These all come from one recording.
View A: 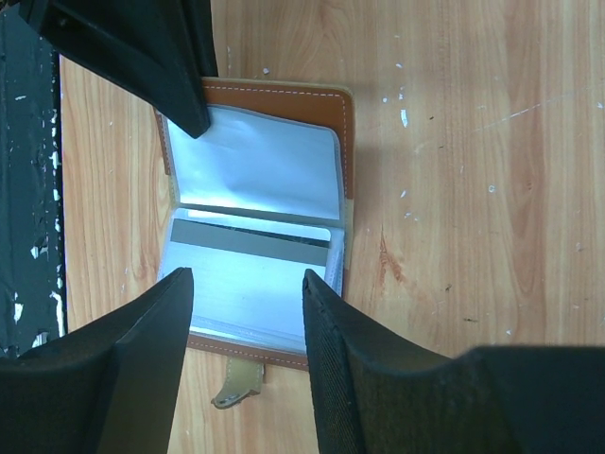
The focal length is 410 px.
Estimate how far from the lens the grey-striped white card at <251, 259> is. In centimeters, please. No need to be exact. 21 cm
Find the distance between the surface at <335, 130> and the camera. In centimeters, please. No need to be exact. 17 cm
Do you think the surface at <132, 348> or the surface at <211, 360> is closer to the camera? the surface at <132, 348>
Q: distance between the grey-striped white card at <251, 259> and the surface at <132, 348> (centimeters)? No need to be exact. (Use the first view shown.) 13 cm
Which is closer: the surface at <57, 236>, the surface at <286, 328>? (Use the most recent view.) the surface at <286, 328>
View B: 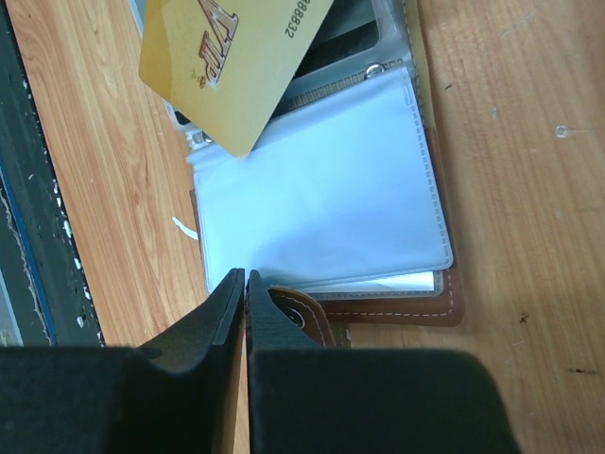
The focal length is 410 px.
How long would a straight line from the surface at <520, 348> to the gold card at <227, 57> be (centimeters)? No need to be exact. 12 cm
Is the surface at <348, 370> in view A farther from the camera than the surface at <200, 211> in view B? no
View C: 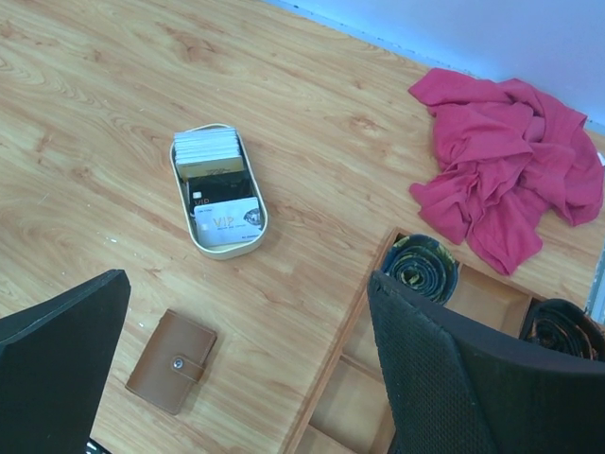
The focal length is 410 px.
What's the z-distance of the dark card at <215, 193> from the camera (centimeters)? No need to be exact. 55 cm
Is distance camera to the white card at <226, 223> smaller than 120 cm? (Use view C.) yes
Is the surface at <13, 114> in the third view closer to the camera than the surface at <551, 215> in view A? no
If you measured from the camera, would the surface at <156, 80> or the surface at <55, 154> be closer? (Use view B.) the surface at <156, 80>
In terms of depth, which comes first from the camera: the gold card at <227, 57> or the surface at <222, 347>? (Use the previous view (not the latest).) the surface at <222, 347>
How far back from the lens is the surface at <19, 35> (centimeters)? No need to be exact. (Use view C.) 67 cm
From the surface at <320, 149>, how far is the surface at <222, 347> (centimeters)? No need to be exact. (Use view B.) 8 cm
